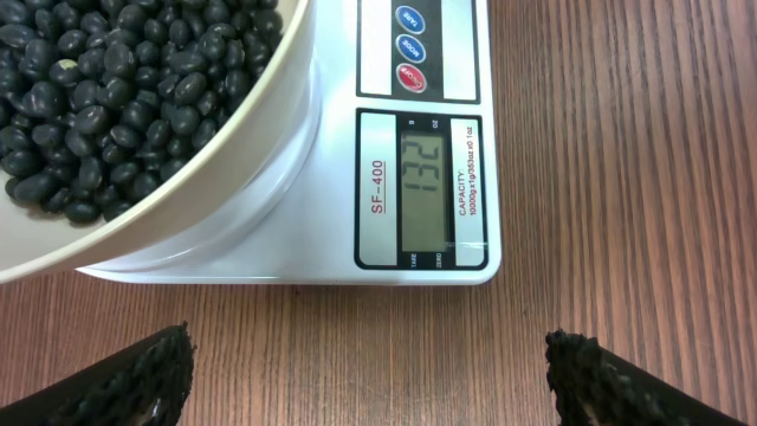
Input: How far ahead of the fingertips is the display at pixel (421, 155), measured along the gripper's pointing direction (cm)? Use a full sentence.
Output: The forward distance from the fingertips along the gripper's pointing direction to the display at pixel (421, 155) is 8.7 centimetres.
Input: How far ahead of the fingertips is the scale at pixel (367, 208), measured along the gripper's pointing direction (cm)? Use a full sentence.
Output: The forward distance from the fingertips along the gripper's pointing direction to the scale at pixel (367, 208) is 7.1 centimetres.
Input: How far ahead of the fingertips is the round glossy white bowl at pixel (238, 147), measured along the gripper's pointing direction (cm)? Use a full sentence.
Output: The forward distance from the fingertips along the gripper's pointing direction to the round glossy white bowl at pixel (238, 147) is 0.8 centimetres.
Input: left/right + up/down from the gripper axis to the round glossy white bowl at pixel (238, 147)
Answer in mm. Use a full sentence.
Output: The alignment correction needed for the round glossy white bowl at pixel (238, 147) in the tool frame is 29 millimetres left and 49 millimetres up.
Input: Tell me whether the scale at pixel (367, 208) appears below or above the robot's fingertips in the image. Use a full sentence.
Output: In the image, the scale at pixel (367, 208) is above the robot's fingertips.
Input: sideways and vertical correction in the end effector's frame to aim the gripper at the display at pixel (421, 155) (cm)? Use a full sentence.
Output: In the end effector's frame, pointing the fingers straight at the display at pixel (421, 155) calls for a shift of 1.9 centimetres right and 2.3 centimetres up.
